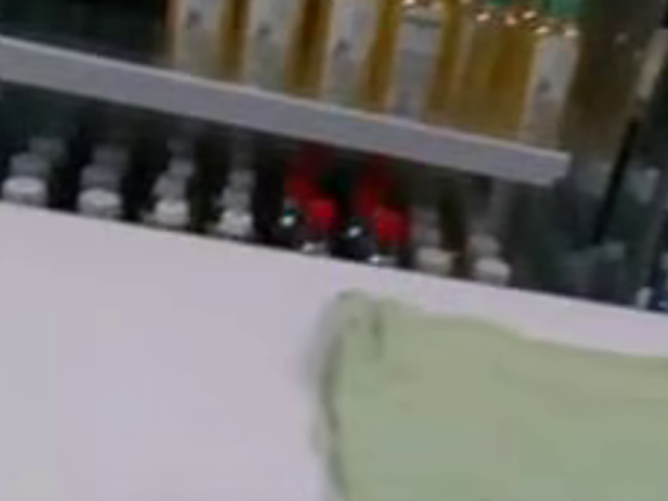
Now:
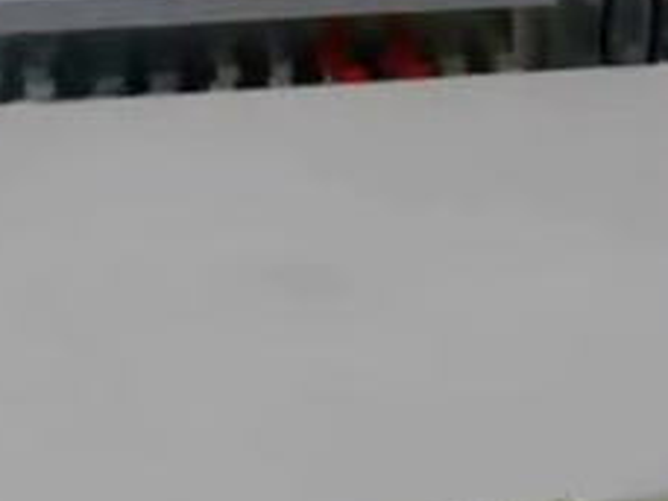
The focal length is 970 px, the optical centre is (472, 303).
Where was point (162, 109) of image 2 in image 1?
[101, 239]
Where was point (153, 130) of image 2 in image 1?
[83, 266]
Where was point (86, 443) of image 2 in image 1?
out of view
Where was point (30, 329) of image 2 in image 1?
out of view
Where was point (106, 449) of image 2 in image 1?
out of view
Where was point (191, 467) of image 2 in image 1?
out of view
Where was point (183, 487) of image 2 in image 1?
out of view
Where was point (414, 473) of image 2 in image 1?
out of view
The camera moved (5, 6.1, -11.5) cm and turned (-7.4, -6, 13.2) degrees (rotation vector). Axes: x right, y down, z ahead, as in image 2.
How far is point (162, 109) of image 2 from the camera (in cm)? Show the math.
In image 1: (101, 239)
Lens distortion: small
Corrected for the turn = (101, 239) rotated by (7.4, 6, -13.2) degrees = (190, 191)
Shift in y = 191 - 109 = 82 px
Pixels from centre = 191 - 303 = -112 px
Depth = (focal length · move down - pixels from centre · move ahead) / shift = (970 · 6.1 - (-112) · (-11.5)) / 82 = (5917 - 1288) / 82 = 4629 / 82 = 56.5 cm
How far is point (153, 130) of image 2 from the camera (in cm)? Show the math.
In image 1: (83, 266)
Lens distortion: small
Corrected for the turn = (83, 266) rotated by (7.4, 6, -13.2) degrees = (181, 220)
Shift in y = 220 - 130 = 90 px
Pixels from centre = 220 - 303 = -83 px
Depth = (focal length · move down - pixels from centre · move ahead) / shift = (970 · 6.1 - (-83) · (-11.5)) / 90 = (5917 - 954.5) / 90 = 4962.5 / 90 = 55.1 cm
